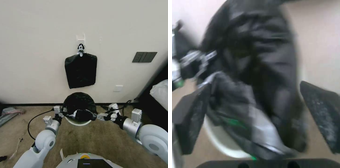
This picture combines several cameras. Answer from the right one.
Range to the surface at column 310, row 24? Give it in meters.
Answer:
0.472 metres
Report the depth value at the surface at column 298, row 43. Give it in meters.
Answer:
0.547 metres
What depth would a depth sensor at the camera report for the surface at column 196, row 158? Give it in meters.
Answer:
0.619 metres
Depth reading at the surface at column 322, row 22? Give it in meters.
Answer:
0.446 metres
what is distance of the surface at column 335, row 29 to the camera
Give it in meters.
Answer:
0.435 metres
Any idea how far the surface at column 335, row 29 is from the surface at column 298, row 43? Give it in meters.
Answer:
0.144 metres
